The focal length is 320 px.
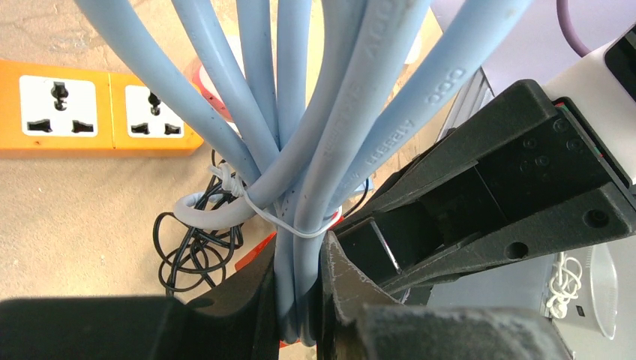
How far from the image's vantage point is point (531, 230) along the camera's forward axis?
5.68 inches

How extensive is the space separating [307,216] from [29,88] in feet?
0.648

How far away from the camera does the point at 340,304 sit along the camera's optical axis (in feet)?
0.236

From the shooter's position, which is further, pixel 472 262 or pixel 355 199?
pixel 355 199

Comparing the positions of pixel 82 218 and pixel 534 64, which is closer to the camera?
pixel 82 218

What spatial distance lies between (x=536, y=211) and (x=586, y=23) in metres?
0.554

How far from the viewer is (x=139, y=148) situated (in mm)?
212

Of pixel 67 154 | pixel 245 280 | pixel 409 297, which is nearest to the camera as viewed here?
pixel 245 280

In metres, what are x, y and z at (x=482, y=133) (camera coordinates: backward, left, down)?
(-0.152, -0.076, -0.023)

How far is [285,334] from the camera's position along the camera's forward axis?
0.340ft

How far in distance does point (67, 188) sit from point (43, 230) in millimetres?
29

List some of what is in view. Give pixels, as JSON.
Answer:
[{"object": "bundled pale-blue cable", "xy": [330, 112]}]

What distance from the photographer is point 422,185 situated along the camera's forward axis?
0.161m

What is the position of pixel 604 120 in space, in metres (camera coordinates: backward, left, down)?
(-0.138, -0.122, -0.027)

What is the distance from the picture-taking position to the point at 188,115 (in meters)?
0.077

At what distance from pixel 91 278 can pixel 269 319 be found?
199 mm

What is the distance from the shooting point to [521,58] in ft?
1.954

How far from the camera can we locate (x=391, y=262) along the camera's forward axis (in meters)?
0.151
